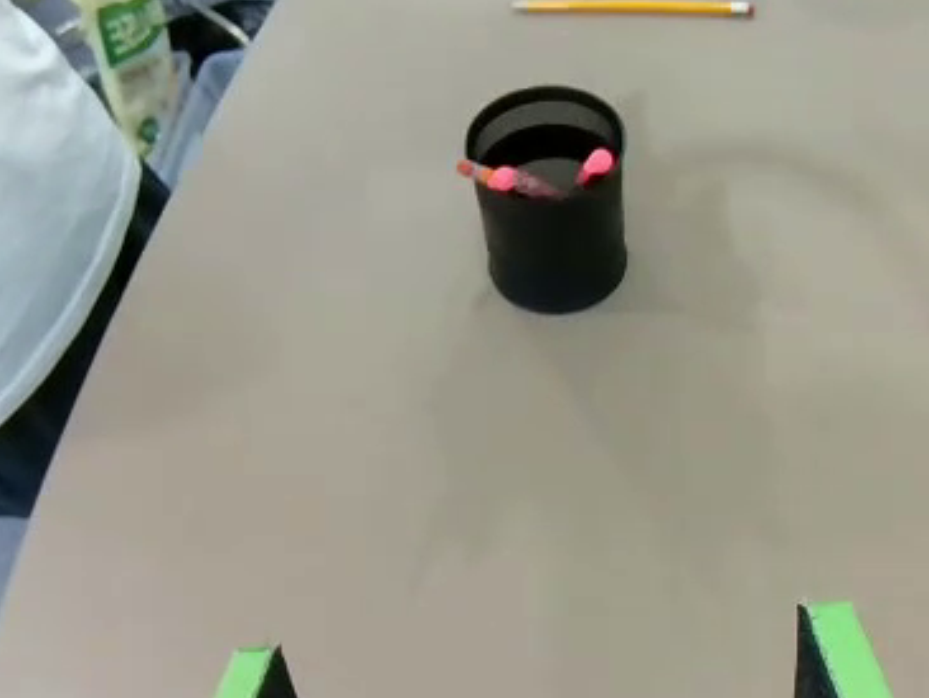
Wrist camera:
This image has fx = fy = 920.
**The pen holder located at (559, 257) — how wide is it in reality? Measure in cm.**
7.2 centimetres

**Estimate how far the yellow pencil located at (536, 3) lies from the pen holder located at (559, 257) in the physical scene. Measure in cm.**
29.1 centimetres

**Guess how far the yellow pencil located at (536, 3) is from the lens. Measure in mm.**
661 millimetres

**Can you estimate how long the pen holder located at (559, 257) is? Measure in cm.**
12.5 centimetres

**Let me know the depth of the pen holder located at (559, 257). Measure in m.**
0.477 metres

